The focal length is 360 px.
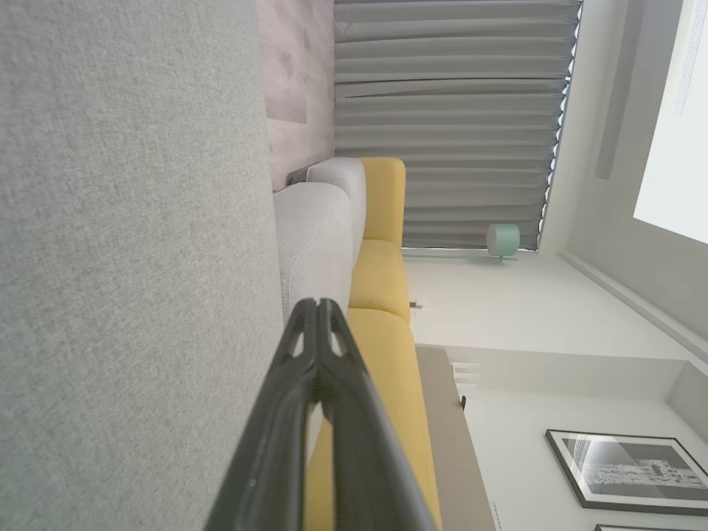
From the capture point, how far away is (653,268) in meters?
2.601

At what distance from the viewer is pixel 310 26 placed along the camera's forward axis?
220.1 centimetres

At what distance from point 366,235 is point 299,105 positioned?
1159 mm

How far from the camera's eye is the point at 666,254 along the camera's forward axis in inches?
97.92

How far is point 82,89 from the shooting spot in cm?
12.8

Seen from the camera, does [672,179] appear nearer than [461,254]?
Yes

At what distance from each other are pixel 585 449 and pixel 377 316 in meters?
1.165

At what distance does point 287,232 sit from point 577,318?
91.19 inches

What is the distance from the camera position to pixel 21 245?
0.104m

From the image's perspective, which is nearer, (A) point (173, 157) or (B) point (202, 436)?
(A) point (173, 157)

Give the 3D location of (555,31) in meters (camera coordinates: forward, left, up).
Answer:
(3.153, -1.663, 1.939)

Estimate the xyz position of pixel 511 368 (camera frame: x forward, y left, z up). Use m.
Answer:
(2.053, -0.866, -0.571)

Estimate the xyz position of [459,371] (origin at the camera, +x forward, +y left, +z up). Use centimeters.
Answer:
(207.0, -59.2, -59.8)

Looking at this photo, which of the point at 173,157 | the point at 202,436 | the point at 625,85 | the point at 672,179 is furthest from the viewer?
the point at 625,85

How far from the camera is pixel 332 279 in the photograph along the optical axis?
3.120 ft

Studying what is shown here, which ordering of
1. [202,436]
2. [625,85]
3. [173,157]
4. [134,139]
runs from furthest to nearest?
1. [625,85]
2. [202,436]
3. [173,157]
4. [134,139]

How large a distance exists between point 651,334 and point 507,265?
4.128 feet

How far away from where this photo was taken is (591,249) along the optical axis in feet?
10.859

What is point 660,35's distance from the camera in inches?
102.40

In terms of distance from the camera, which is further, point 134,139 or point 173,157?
point 173,157

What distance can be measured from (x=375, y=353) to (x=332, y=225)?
1.935 feet

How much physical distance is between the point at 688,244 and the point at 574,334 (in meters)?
0.920

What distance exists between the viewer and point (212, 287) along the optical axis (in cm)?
23.1
